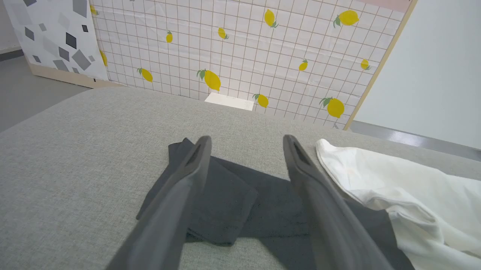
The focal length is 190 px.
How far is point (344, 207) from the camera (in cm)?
7.5
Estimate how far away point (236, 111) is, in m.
0.388
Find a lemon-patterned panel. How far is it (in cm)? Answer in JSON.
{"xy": [244, 45], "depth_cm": 78.9}
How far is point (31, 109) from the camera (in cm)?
84.3
